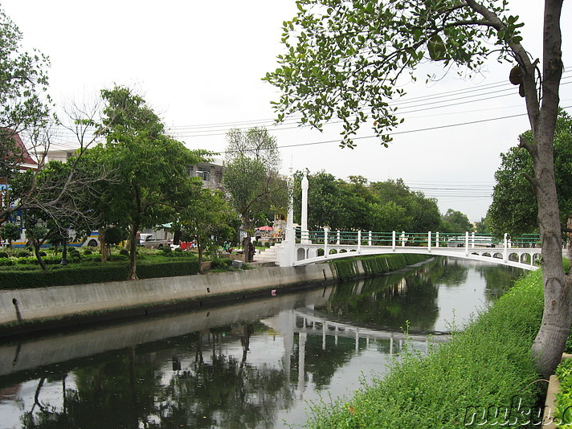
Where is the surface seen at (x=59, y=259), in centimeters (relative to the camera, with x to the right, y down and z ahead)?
(-815, 160, 1871)

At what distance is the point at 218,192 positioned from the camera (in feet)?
77.4

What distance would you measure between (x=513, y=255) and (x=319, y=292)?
20.3m

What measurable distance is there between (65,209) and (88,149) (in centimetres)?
480

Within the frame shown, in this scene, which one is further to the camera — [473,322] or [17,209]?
[17,209]

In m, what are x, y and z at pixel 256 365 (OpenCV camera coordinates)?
(-0.75, 3.83, 13.24)

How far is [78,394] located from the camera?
34.6ft

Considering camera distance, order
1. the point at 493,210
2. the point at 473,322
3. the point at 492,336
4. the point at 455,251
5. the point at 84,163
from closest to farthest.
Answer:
the point at 492,336 < the point at 473,322 < the point at 84,163 < the point at 493,210 < the point at 455,251

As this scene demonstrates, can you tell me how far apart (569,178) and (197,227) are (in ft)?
45.5

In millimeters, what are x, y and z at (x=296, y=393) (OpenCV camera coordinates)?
(209, 3727, 10843)

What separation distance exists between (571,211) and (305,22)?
15108mm

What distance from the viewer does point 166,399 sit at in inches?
406

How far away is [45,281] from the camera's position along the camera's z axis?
53.1 feet

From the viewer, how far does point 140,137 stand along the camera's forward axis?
17.7m

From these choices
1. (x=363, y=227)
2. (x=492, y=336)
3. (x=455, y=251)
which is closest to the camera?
(x=492, y=336)

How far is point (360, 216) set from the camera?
4192 centimetres

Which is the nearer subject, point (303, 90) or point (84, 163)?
point (303, 90)

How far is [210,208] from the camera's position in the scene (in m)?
21.7

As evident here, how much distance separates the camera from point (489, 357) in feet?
19.5

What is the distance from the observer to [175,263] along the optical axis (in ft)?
71.0

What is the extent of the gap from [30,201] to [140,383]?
6414 millimetres

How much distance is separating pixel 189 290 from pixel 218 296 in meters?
1.79

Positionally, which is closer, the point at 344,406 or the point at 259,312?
the point at 344,406
